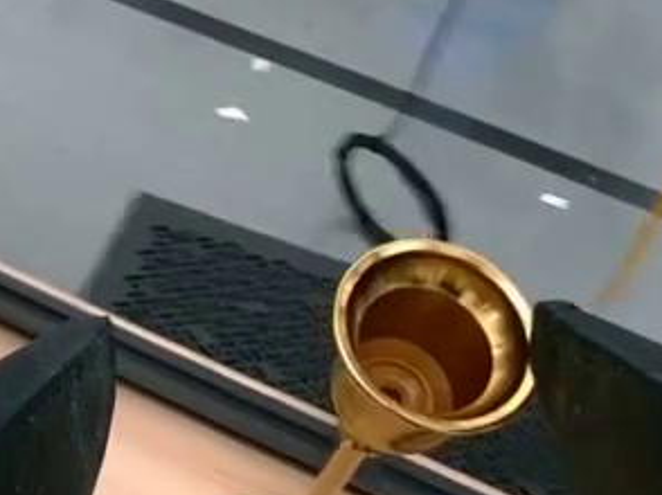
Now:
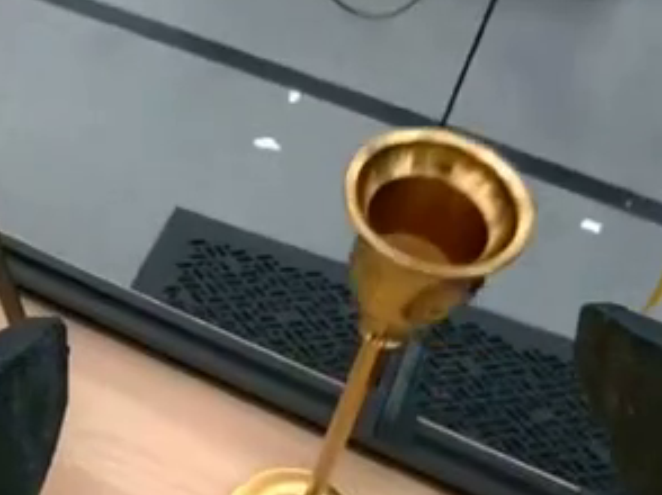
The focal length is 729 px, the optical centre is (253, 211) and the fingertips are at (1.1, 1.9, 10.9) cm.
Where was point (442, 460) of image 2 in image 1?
[415, 492]
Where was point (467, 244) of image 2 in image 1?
[468, 369]
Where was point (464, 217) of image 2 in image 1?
[469, 340]
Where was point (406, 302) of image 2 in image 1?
[394, 437]
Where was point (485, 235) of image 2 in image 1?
[490, 372]
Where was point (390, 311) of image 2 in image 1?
[374, 439]
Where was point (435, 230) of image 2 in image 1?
[434, 344]
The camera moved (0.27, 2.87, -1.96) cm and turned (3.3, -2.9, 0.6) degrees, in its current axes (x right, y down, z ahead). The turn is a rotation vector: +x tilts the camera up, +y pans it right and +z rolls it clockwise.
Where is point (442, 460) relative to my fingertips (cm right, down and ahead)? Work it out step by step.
In image 1: (415, 492)
Lens distortion: small
Corrected for the turn = (415, 492) rotated by (-3.3, 2.9, -0.6) degrees = (462, 543)
Shift in y = 543 - 460 = 83 px
Pixels from centre = 543 - 211 = 332 px
Depth = (focal length * move down - pixels from centre * move ahead) / shift = (729 * 2.87 - 332 * (-1.96)) / 83 = (2092.23 - (-650.72)) / 83 = 2742.95 / 83 = 33.0 cm
Right of the camera = (x - centre x) * depth / focal length = (442 - 253) * 33.0 / 729 = 8.6 cm
Down from the camera = (y - centre y) * depth / focal length = (460 - 211) * 33.0 / 729 = 11.3 cm
Offset = (right, down, depth) - fingertips = (8.6, 11.3, 33.0) - (1.1, 1.9, 10.9) = (7.5, 9.4, 22.1) cm
Would the fingertips close on that exact spot? no
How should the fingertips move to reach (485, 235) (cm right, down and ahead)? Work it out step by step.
In image 1: (490, 372)
Lens distortion: small
Corrected for the turn = (490, 372) rotated by (-3.3, 2.9, -0.6) degrees = (537, 417)
Shift in y = 417 - 235 = 182 px
Pixels from centre = 417 - 211 = 206 px
Depth = (focal length * move down - pixels from centre * move ahead) / shift = (729 * 2.87 - 206 * (-1.96)) / 182 = (2092.23 - (-403.76)) / 182 = 2495.99 / 182 = 13.7 cm
Right of the camera = (x - centre x) * depth / focal length = (485 - 253) * 13.7 / 729 = 4.4 cm
Down from the camera = (y - centre y) * depth / focal length = (235 - 211) * 13.7 / 729 = 0.5 cm
Offset = (right, down, depth) - fingertips = (4.4, 0.5, 13.7) - (1.1, 1.9, 10.9) = (3.3, -1.4, 2.8) cm
Would the fingertips close on that exact spot? no
